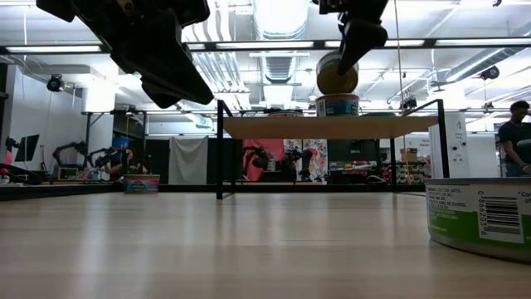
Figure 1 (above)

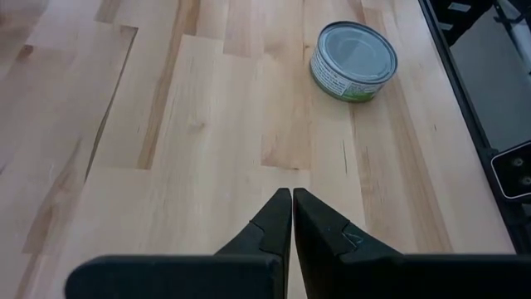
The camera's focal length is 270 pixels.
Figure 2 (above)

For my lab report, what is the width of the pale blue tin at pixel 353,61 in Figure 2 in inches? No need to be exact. 3
